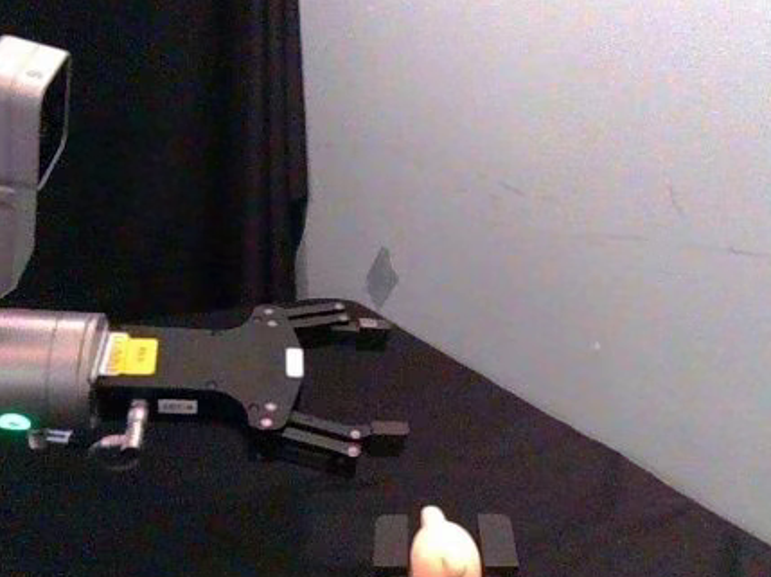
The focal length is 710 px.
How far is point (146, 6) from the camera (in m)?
0.85
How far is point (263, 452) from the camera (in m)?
0.34
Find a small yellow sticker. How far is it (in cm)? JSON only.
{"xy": [132, 353], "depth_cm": 34.4}
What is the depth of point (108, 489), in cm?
47.3
